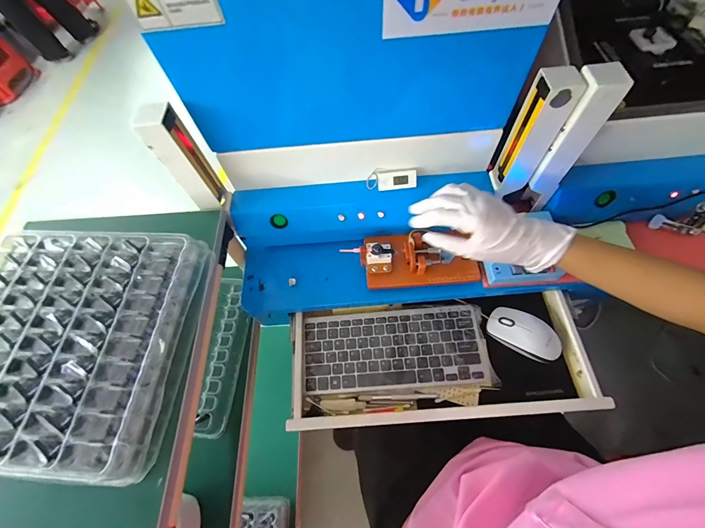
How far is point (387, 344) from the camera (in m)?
0.482
